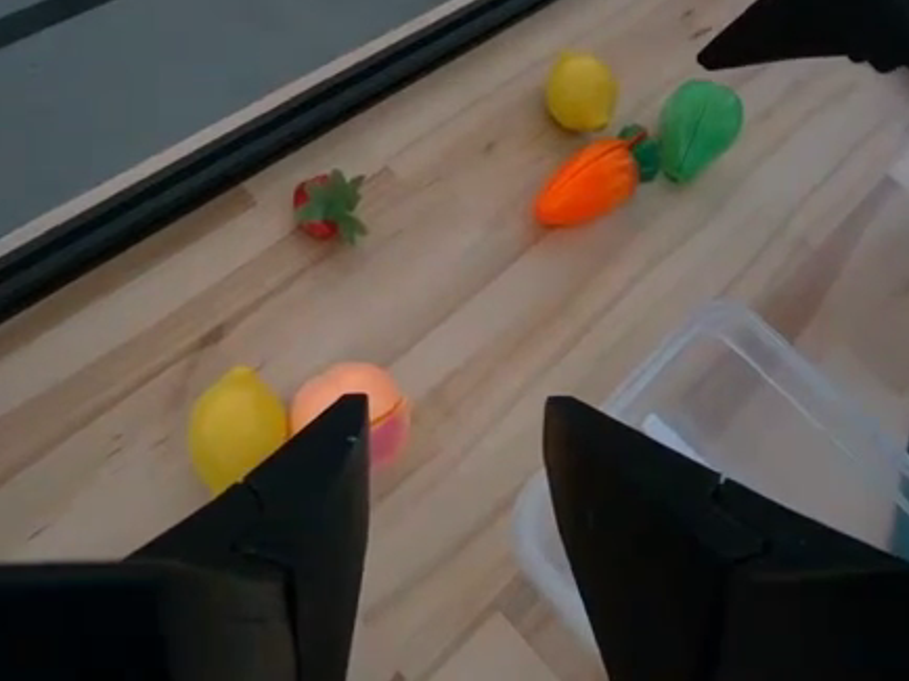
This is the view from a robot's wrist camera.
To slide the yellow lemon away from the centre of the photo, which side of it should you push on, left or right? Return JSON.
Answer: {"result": "right"}
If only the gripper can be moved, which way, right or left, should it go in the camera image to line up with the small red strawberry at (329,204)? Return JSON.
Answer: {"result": "left"}
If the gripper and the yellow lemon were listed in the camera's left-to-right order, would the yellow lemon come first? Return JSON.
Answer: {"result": "yes"}
